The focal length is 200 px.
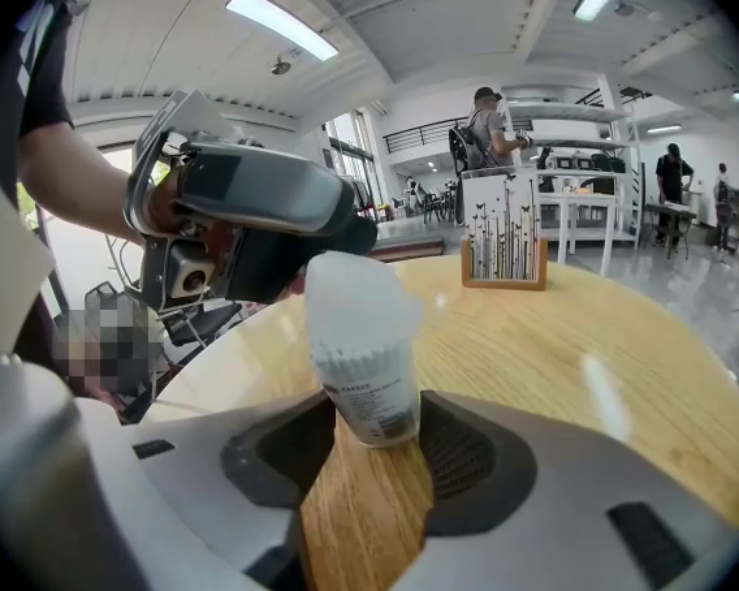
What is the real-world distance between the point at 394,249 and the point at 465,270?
3037 mm

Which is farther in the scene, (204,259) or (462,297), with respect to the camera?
(462,297)

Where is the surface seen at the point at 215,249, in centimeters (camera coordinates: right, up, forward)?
(-10.3, 3.1, 11.1)

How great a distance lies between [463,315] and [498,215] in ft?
0.41

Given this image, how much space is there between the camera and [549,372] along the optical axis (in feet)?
0.33

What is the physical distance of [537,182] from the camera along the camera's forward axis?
0.515 ft

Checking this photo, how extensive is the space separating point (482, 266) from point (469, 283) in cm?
2.7

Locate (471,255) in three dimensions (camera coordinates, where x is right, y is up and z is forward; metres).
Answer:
(0.127, 0.050, 0.224)

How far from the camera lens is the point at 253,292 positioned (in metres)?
0.13

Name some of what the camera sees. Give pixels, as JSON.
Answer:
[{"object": "cotton swab container", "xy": [372, 392]}, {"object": "lid", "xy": [361, 302]}]

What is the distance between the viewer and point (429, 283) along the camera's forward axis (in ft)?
0.93

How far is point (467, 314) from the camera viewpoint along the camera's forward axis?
7.38 inches

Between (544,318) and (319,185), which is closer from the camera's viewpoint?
(319,185)

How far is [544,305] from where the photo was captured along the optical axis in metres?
0.16

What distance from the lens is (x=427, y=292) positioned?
0.857 ft

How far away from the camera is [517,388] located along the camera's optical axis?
0.10 metres

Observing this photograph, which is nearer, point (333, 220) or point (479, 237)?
point (333, 220)

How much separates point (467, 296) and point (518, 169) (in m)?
0.16
